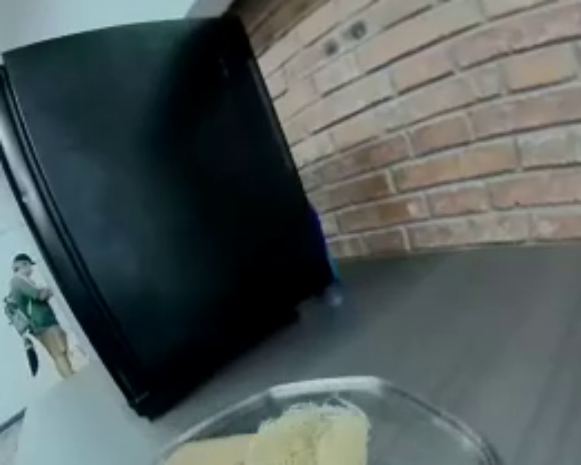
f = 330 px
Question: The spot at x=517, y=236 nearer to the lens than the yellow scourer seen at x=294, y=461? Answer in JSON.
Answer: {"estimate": false}

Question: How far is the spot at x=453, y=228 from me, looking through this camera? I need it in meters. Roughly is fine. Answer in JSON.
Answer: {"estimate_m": 0.61}

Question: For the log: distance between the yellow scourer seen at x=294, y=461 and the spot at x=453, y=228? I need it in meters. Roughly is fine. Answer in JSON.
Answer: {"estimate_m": 0.60}

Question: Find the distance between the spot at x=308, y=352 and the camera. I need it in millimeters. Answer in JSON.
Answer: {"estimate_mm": 400}

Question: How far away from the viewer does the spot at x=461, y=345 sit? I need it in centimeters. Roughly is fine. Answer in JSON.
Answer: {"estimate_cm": 29}

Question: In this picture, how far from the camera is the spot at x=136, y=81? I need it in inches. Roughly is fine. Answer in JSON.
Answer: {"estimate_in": 18}

